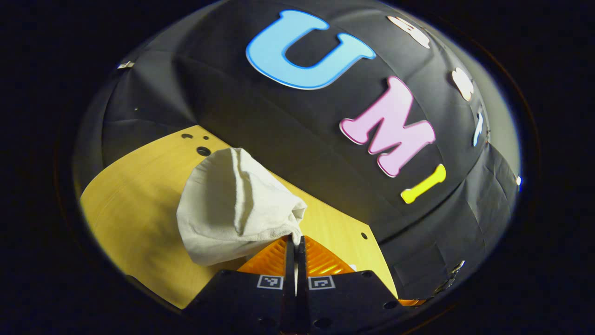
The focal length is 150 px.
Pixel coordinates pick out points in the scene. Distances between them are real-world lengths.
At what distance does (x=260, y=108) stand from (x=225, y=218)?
16.95 inches

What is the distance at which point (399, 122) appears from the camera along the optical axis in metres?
0.376

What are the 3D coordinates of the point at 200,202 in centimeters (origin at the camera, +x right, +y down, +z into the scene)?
(-9.2, 3.5, 11.7)

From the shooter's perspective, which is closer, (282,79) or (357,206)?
(282,79)

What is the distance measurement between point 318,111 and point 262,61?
0.252 m

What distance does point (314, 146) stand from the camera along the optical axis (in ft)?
1.614

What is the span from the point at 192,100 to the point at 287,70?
1.286ft

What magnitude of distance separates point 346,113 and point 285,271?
444mm

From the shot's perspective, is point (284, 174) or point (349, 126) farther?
point (284, 174)

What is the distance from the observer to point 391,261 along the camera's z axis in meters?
0.590

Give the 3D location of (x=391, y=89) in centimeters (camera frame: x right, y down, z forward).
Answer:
(28.3, -27.6, 31.7)

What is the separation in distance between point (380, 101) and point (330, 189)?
434mm

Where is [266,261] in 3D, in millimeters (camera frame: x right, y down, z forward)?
(-20, 68, 79)

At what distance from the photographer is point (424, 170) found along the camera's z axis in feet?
1.519

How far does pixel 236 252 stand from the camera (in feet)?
0.363

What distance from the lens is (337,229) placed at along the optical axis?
582 millimetres

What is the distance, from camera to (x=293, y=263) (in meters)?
0.079

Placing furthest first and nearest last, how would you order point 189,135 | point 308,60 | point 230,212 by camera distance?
point 189,135 > point 308,60 > point 230,212

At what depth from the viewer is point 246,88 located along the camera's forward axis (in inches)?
15.65

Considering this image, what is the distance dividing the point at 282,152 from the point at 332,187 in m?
0.263

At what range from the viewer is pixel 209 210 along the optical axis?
11.5 cm

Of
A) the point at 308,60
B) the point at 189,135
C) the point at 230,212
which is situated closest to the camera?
the point at 230,212

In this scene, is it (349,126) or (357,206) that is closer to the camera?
(349,126)
